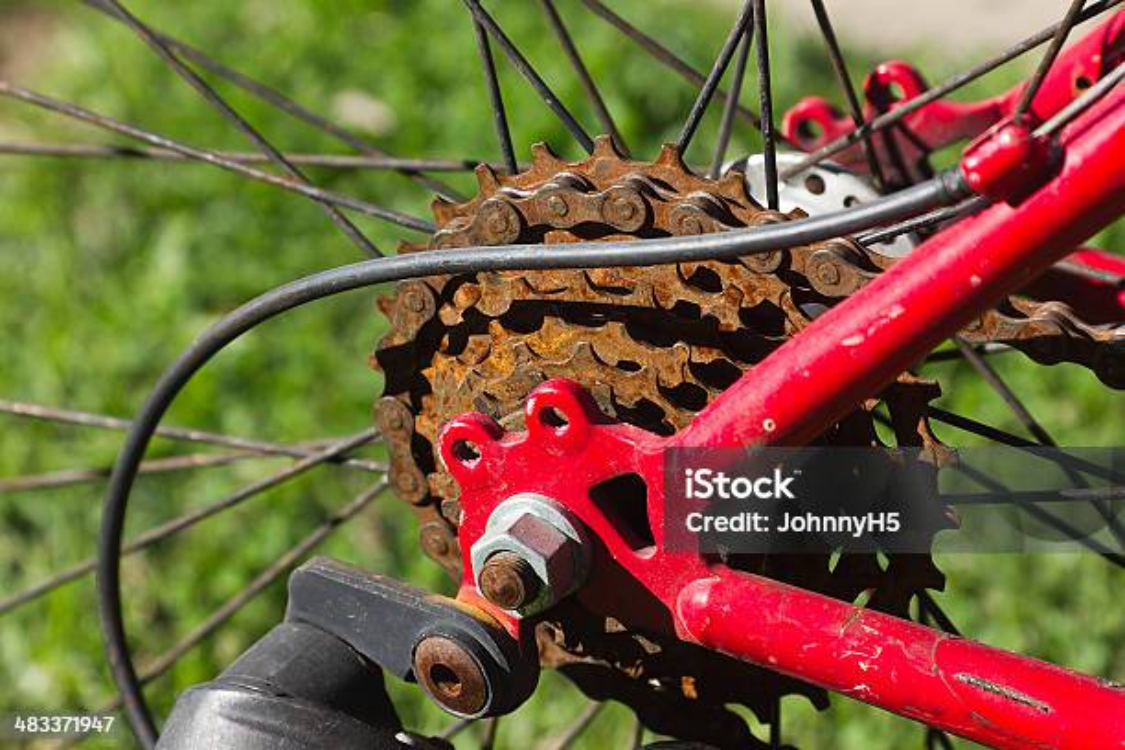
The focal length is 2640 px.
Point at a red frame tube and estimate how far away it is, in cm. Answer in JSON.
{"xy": [923, 300], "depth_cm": 43.7}
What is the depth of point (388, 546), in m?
0.74
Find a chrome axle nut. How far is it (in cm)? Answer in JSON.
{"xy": [530, 554], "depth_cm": 46.9}
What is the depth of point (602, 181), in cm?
48.6
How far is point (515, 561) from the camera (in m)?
0.47
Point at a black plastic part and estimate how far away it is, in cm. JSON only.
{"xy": [405, 625], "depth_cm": 48.4}
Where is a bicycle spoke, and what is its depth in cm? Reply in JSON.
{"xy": [252, 589], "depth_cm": 61.1}
